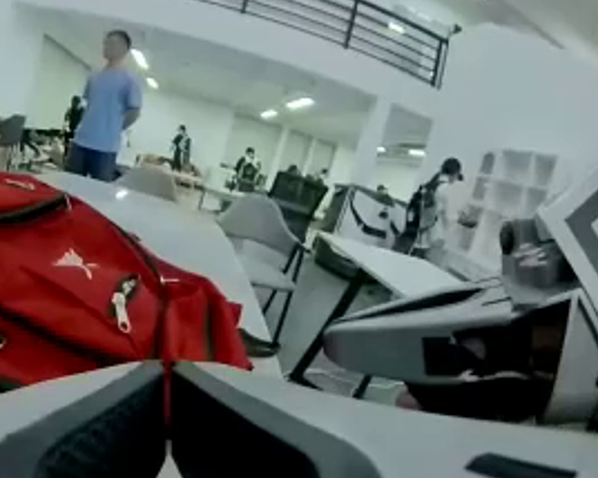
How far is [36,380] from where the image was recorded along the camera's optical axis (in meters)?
0.21

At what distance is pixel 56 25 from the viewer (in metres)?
3.30

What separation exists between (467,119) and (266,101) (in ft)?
9.35

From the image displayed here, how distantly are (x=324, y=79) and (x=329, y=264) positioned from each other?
2438 millimetres

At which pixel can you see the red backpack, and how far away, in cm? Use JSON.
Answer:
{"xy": [16, 278], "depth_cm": 22.5}

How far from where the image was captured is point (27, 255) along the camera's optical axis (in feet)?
0.82

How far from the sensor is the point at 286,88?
478.9cm

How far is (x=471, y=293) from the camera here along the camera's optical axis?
8.35 inches

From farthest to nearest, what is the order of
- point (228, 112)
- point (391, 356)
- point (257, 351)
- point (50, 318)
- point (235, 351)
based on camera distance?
point (228, 112) → point (257, 351) → point (235, 351) → point (50, 318) → point (391, 356)

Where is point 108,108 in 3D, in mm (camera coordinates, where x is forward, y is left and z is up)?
(1972, 1278, 923)

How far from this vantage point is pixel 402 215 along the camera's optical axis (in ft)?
13.71

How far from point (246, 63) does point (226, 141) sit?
4.162 feet

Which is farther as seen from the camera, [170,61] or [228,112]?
[228,112]

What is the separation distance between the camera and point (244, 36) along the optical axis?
12.792 ft

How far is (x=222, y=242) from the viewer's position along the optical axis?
91.9 centimetres

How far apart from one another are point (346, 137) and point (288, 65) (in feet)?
5.47

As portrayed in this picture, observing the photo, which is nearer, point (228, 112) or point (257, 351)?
point (257, 351)

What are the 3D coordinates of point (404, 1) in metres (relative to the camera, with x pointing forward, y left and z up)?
(4.471, -1.775, 3.300)
